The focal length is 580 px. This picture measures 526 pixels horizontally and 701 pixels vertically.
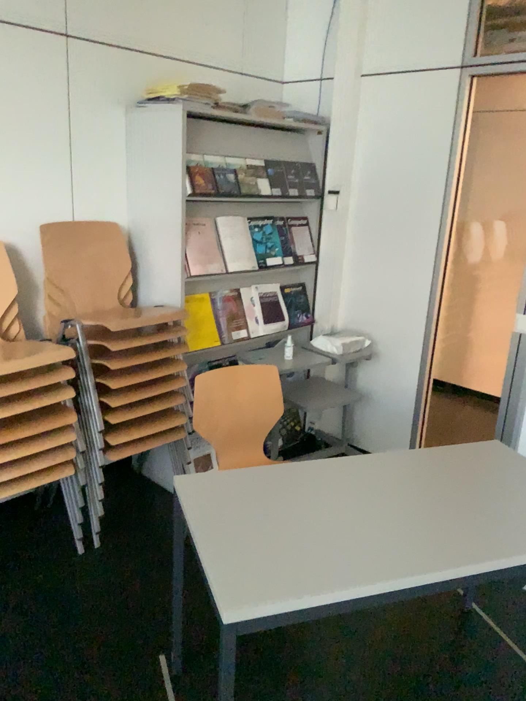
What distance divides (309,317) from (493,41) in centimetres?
179

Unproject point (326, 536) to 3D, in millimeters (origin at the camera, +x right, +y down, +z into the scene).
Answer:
(165, 500, 1501)

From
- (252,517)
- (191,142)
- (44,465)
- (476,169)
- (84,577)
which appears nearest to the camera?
(252,517)

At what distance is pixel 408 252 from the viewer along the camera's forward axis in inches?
121

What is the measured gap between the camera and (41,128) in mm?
2492

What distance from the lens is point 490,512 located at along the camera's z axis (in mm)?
1642

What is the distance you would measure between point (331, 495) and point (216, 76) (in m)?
2.38

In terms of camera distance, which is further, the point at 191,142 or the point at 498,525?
the point at 191,142

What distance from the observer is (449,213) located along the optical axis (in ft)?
9.61

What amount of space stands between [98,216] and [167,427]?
41.7 inches

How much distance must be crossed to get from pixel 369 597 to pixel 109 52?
248cm

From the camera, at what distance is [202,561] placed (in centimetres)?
139

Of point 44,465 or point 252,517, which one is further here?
point 44,465

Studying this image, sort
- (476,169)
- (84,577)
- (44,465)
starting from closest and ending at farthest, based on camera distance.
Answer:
(44,465)
(84,577)
(476,169)

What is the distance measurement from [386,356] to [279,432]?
90cm

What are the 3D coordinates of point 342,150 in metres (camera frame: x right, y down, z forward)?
(0.45, -1.07, 3.23)

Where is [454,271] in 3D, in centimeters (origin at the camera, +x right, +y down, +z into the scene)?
(151, -56, 456)

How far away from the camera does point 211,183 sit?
9.00ft

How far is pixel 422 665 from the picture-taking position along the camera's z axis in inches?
79.9

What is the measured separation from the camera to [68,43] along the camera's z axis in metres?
2.50

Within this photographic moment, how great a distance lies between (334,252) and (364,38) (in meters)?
1.12

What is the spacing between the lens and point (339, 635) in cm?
214

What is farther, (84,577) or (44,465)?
(84,577)
